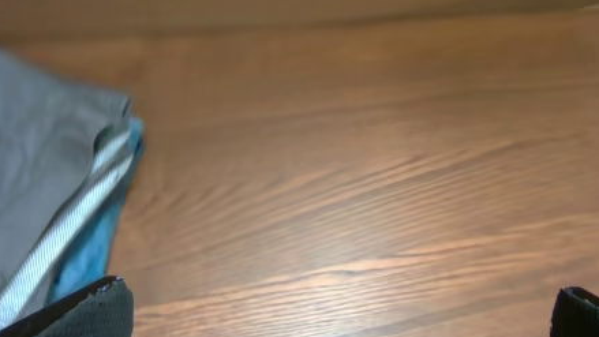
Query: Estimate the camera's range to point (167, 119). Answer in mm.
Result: 576 millimetres
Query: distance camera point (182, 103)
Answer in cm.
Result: 59.0 centimetres
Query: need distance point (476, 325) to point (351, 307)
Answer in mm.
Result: 140 millimetres
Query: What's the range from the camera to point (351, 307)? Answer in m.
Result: 0.477 metres
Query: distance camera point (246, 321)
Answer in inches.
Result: 18.3 inches
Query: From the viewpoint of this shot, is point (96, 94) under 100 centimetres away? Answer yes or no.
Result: yes
